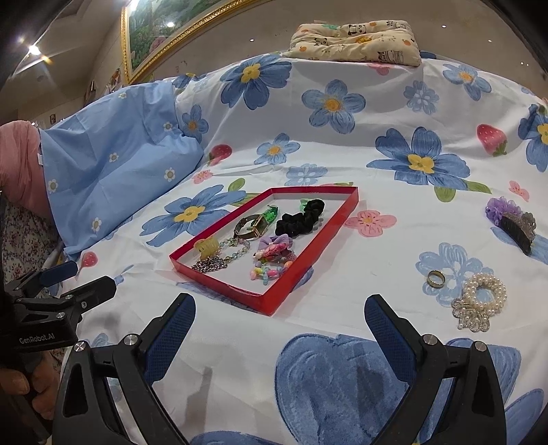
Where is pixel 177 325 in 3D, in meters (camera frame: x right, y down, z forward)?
(-0.048, 0.043, 0.086)

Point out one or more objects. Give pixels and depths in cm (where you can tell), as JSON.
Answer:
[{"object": "folded patterned cloth", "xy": [356, 42]}, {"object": "light blue pillow", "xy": [120, 160], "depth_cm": 63.6}, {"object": "shallow red tray", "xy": [310, 259], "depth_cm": 24.4}, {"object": "black scrunchie", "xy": [301, 217], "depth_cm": 34.3}, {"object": "metal ring", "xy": [436, 278]}, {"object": "pearl bracelet", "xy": [483, 294]}]

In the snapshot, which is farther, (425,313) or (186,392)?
(425,313)

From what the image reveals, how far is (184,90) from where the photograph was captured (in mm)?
738

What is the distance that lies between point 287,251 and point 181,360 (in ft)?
0.576

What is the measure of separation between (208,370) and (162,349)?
0.083m

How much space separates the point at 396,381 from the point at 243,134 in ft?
2.459

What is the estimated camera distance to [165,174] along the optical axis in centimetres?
64.6

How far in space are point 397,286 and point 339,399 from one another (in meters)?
0.135

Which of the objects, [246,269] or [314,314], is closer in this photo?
[314,314]

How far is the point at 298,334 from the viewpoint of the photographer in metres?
0.141

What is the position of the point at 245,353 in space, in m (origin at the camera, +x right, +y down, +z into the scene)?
(-0.025, 0.088, 0.139)

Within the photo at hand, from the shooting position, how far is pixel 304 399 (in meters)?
0.107

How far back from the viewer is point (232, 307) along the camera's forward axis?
0.592 ft

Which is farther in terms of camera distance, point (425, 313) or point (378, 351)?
point (425, 313)

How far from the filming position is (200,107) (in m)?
0.685

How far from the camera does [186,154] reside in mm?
706

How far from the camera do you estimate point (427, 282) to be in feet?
0.598
